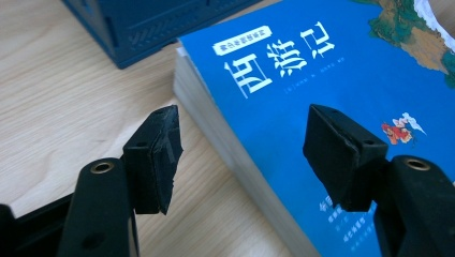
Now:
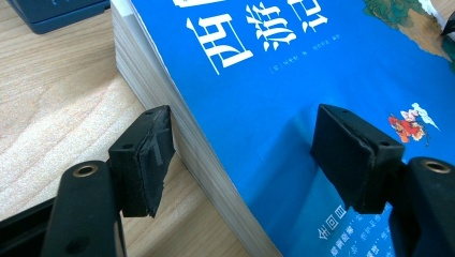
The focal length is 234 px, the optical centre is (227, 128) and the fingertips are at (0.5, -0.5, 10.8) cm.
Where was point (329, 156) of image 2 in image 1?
[319, 155]
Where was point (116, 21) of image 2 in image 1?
[179, 63]
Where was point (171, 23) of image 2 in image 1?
[214, 67]
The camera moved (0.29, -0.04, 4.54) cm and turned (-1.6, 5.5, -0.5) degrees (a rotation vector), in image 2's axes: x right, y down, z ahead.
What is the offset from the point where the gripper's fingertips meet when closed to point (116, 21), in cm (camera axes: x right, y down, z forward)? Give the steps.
Match in image 1: (179, 63)
Lens distortion: small
With the camera's turn undone = (179, 63) rotated by (1.6, -5.5, 0.5) degrees = (155, 54)
Disparity in x = 155 − 116 = 39 px
Pixels from centre = 155 − 227 = -72 px
Depth = (focal length × move right − pixels from centre × move ahead) ÷ disparity = (234 × 0.29 − (-72) × 4.54) ÷ 39 = (67.86 − (-326.88)) ÷ 39 = 394.74 ÷ 39 = 10.1 cm
Right of the camera = (x − centre x) × depth ÷ focal length = (116 − 227) × 10.1 ÷ 234 = -4.8 cm
Down from the camera = (y − centre y) × depth ÷ focal length = (21 − 128) × 10.1 ÷ 234 = -4.6 cm
From the fingertips = (right, down, depth) − fingertips = (-4.8, -4.6, 10.1) − (0.5, -0.5, 10.8) = (-5.3, -4.1, -0.7) cm
Would the fingertips close on that exact spot? no
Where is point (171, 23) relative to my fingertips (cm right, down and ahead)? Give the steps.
Match in image 1: (214, 67)
Lens distortion: small
With the camera's turn undone = (214, 67) rotated by (1.6, -5.5, 0.5) degrees = (192, 59)
Disparity in y = 59 − 23 = 36 px
Pixels from centre = 59 − 128 = -69 px
Depth = (focal length × move down − pixels from centre × move ahead) ÷ disparity = (234 × (-0.04) − (-69) × 4.54) ÷ 36 = (-9.36 − (-313.26)) ÷ 36 = 303.9 ÷ 36 = 8.4 cm
Right of the camera = (x − centre x) × depth ÷ focal length = (171 − 227) × 8.4 ÷ 234 = -2.0 cm
Down from the camera = (y − centre y) × depth ÷ focal length = (23 − 128) × 8.4 ÷ 234 = -3.8 cm
From the fingertips = (right, down, depth) − fingertips = (-2.0, -3.8, 8.4) − (0.5, -0.5, 10.8) = (-2.5, -3.3, -2.4) cm
Would the fingertips close on that exact spot? no
